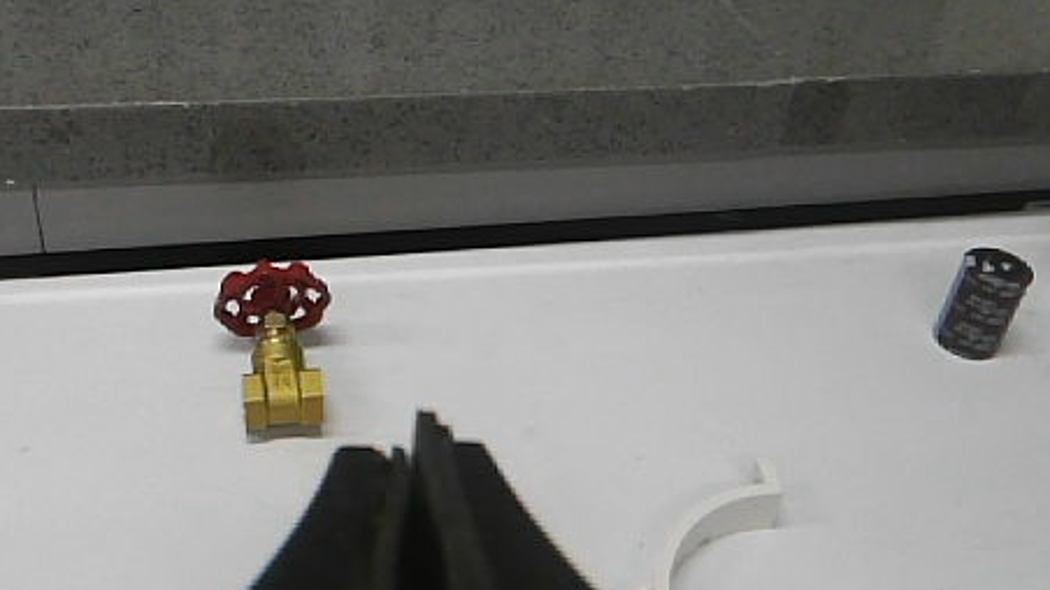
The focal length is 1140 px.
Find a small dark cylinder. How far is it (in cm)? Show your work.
Location: (990, 284)
Opposite edges: (955, 354), (1006, 252)
Span in the image = √((1006 − 955)² + (354 − 252)²) = 114 px
Physical span ≈ 5.2 cm
Distance from the camera = focal length × physical span / span in the image = 1140 × 5.2 / 114 = 52.0 cm
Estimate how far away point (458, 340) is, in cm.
53.4
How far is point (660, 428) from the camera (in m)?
0.493
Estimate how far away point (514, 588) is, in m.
0.088
